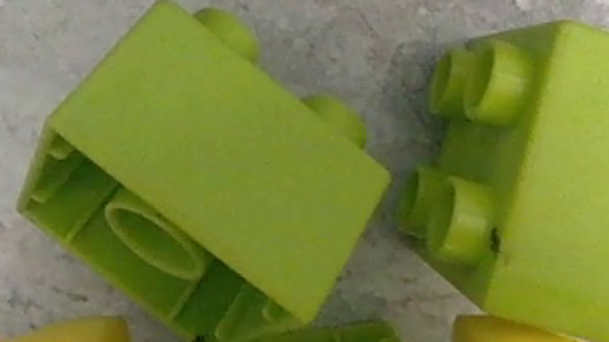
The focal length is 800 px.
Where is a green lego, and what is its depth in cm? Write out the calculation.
Pixel: (549, 211)
Edges: (516, 318), (592, 29)
Span in pixels = √((592 − 516)² + (318 − 29)²) = 299 px
Actual span ≈ 3.1 cm
Depth = focal length × actual span ÷ span in pixels = 800 × 3.1 ÷ 299 = 8.3 cm
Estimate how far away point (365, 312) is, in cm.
11.1
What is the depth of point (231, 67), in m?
0.083
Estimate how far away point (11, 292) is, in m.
0.108
